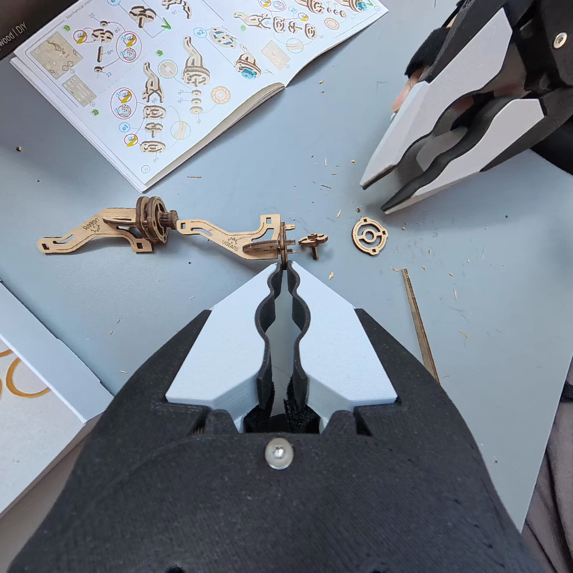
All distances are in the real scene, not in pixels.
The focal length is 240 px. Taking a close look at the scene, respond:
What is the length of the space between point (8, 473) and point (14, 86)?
26.0 centimetres

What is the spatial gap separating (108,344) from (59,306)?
0.040 meters

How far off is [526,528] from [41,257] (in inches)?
15.93

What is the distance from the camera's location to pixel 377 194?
0.676ft

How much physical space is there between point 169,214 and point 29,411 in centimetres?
14.5

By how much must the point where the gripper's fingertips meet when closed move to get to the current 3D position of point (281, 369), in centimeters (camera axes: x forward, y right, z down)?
(1.7, -0.3, 7.3)

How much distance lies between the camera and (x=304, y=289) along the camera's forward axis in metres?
0.107

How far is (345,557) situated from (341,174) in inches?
8.65

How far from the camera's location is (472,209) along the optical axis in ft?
0.713

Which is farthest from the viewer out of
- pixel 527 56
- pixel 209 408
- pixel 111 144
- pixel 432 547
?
pixel 111 144

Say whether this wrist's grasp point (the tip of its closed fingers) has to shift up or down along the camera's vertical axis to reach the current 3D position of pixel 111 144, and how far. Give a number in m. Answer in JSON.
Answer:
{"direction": "up", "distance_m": 0.091}

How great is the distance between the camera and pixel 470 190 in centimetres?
22.1

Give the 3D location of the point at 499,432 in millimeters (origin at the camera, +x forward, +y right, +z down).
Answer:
(184, 163, 112)

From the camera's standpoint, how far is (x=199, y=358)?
7.6 centimetres

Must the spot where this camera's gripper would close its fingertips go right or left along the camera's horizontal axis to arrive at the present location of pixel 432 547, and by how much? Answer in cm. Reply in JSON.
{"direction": "right", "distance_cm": 2.4}

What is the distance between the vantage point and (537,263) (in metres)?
0.217

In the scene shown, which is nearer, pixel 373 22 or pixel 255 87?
pixel 255 87

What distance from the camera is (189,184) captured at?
184 millimetres

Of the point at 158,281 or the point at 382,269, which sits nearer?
the point at 158,281

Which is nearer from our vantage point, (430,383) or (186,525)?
(186,525)

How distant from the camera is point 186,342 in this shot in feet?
0.269

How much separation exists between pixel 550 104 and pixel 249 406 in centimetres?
23.8

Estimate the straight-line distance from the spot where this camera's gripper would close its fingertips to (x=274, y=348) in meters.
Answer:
0.062

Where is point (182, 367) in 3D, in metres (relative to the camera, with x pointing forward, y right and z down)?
(0.073, -0.032, 0.025)

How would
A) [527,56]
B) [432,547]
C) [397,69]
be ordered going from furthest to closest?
[397,69] > [527,56] > [432,547]

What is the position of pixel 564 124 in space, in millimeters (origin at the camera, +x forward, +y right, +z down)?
(225, 260, -151)

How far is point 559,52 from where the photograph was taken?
13.0 cm
